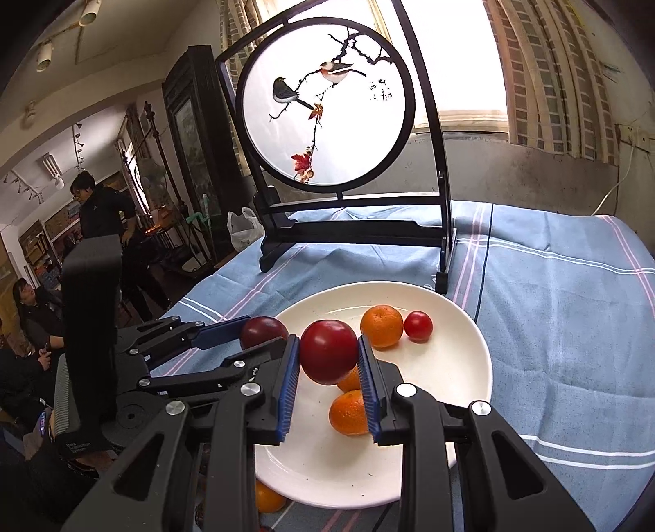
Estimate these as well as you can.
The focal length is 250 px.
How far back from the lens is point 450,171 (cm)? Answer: roughly 85.8 cm
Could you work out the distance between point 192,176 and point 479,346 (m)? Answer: roughly 1.951 m
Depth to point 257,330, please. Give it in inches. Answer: roughly 7.4 in
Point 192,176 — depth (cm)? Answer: roughly 155.2 cm
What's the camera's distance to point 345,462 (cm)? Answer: roughly 16.7 cm
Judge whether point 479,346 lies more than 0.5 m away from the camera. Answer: no
